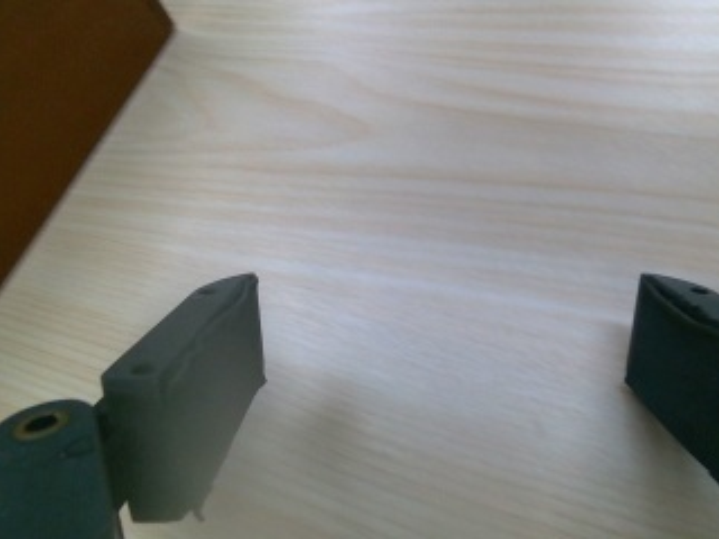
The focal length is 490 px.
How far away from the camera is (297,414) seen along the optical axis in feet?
0.376

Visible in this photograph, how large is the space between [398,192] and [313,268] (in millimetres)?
32

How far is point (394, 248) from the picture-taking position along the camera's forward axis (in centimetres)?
12.9

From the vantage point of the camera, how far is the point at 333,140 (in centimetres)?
15.1

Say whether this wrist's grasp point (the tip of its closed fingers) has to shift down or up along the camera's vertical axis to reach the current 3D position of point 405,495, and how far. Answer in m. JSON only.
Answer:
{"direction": "down", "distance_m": 0.040}

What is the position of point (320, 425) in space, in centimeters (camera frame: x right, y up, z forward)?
(-0.9, -3.6, 11.2)

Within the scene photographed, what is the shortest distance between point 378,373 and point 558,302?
45 mm

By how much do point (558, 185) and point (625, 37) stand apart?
0.058m

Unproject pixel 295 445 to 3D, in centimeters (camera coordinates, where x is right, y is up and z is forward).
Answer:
(-1.4, -4.0, 11.2)

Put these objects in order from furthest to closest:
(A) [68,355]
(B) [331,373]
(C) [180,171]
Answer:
(C) [180,171]
(A) [68,355]
(B) [331,373]

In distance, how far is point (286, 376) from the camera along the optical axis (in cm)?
12.0

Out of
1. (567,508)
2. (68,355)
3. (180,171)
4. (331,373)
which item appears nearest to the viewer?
(567,508)

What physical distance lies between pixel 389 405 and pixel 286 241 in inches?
2.16

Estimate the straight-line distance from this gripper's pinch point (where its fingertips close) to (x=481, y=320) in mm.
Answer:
12

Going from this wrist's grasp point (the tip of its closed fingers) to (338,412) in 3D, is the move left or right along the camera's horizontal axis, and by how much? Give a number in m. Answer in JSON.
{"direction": "left", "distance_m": 0.023}

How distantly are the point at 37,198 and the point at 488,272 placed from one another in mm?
143

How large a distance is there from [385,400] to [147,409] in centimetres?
5.9

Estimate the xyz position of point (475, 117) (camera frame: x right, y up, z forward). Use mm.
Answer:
(34, 45, 141)

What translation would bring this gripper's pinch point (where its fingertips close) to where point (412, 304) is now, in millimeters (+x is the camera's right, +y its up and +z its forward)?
(-5, -2, 9)

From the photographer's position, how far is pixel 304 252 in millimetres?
135

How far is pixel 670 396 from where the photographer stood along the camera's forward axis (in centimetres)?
7.0

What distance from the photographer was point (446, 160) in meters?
0.137

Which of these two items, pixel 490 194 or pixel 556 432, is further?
pixel 490 194

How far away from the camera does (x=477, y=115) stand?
0.463 ft

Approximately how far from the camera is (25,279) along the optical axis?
0.517 ft

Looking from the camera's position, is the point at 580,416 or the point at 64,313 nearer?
the point at 580,416

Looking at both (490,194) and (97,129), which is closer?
(490,194)
